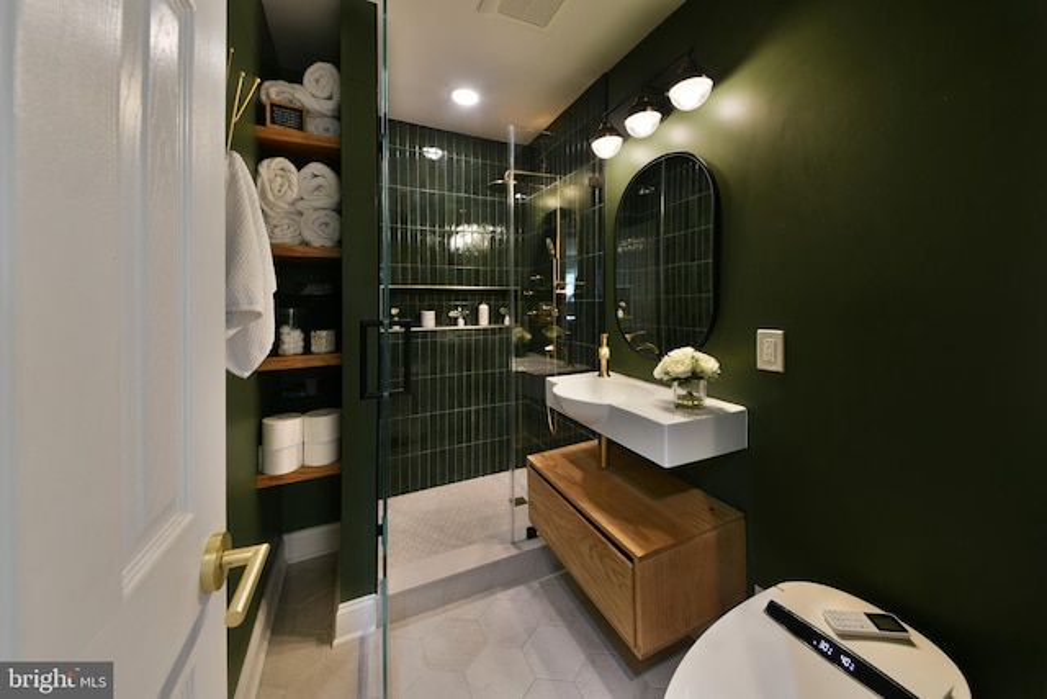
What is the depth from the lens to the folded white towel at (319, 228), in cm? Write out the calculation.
Edge pixels: (299, 228), (340, 228)
Real size across the line of sight ≈ 17.5 cm
Size in pixels = 340 - 299 = 41 px
Focal length ≈ 380 px
Distance = focal length * real size / size in pixels = 380 * 17.5 / 41 = 162.2 cm
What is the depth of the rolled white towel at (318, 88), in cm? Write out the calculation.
Edge pixels: (319, 61), (319, 114)
Real size across the line of sight ≈ 22.5 cm
Size in pixels = 114 - 61 = 53 px
Distance = focal length * real size / size in pixels = 380 * 22.5 / 53 = 161.3 cm
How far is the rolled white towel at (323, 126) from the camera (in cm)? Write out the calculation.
Edge pixels: (306, 123), (340, 128)
Real size across the line of sight ≈ 15.1 cm
Size in pixels = sqrt((340 - 306)^2 + (128 - 123)^2) = 34 px
Distance = focal length * real size / size in pixels = 380 * 15.1 / 34 = 168.8 cm
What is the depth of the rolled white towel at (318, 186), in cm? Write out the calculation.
Edge pixels: (317, 162), (317, 209)
Real size across the line of sight ≈ 20.1 cm
Size in pixels = 209 - 162 = 47 px
Distance = focal length * real size / size in pixels = 380 * 20.1 / 47 = 162.5 cm
